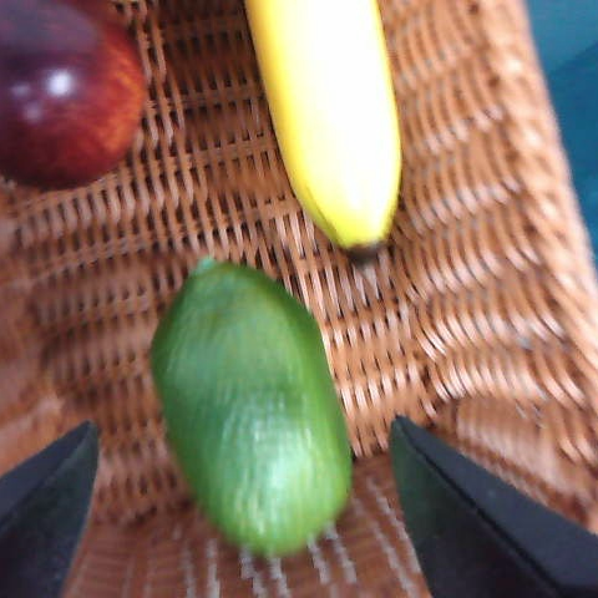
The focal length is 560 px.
(1) Would shoving the red apple leftward bring it closer to the middle of the picture? Return JSON.
Solution: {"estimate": "no"}
(2) Suppose someone at the camera is told the banana is rightward of the red apple. Were they told the truth? Return JSON.
Solution: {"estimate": "yes"}
